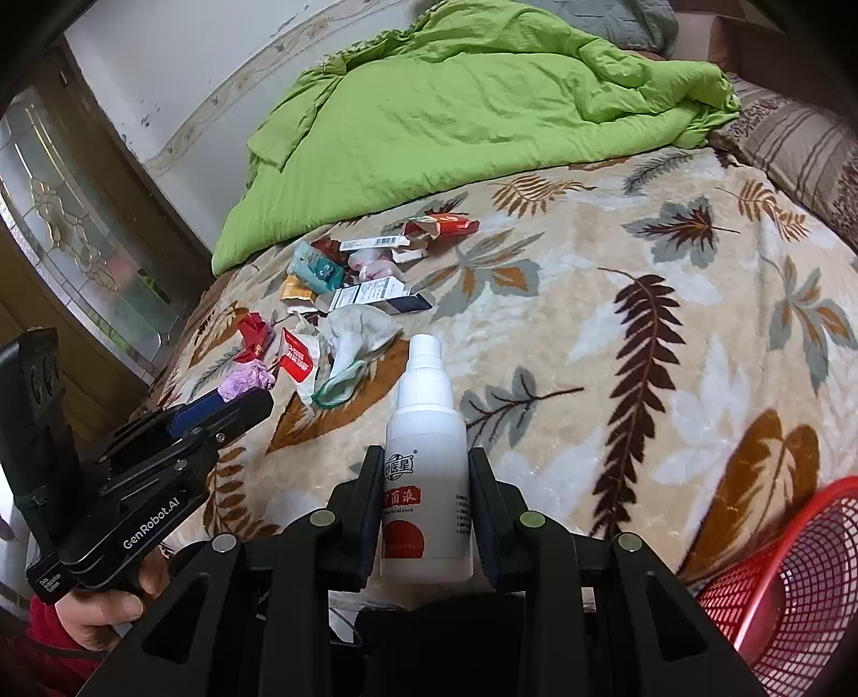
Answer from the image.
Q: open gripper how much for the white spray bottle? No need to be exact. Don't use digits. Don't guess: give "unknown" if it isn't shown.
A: Twenty-nine millimetres.
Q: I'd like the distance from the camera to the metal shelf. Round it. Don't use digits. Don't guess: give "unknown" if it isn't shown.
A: unknown
